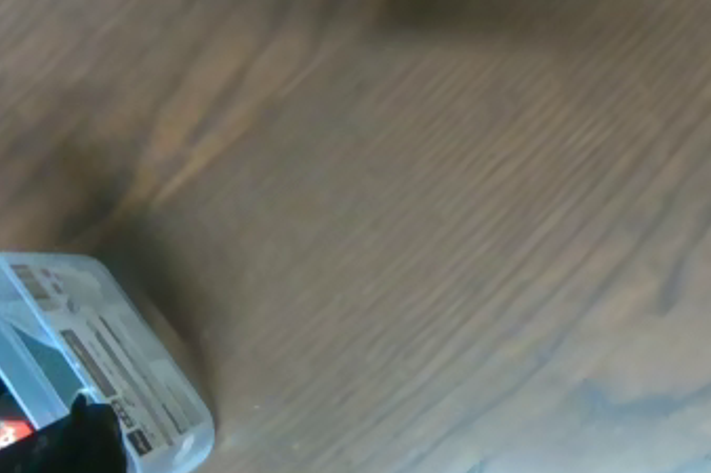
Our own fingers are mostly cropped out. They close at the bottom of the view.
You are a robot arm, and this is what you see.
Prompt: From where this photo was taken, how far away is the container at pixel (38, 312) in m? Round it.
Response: About 0.24 m

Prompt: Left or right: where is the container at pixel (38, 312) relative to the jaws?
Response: Left

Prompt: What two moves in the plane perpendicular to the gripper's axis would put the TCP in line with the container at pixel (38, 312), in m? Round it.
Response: Left 0.15 m and down 0.06 m

